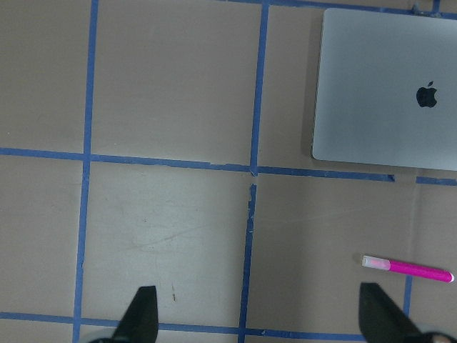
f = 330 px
<question>Distance from the jaw tips to the magenta pen at (394, 266) along the approach axis (meters)?</question>
<answer>About 0.305 m.</answer>
<question>You're trying to reach the magenta pen at (394, 266). Move left or right?</question>
<answer>Right.</answer>
